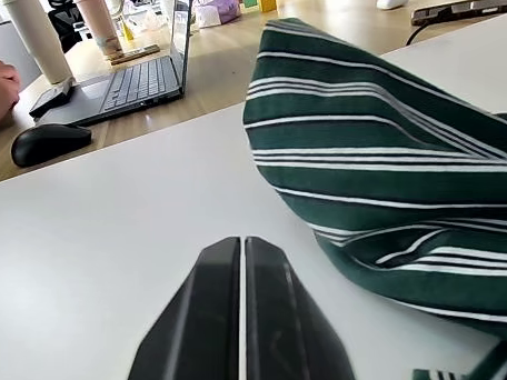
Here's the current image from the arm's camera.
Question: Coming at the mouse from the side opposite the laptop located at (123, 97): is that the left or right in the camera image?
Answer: left

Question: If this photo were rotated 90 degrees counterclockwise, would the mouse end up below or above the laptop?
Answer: below

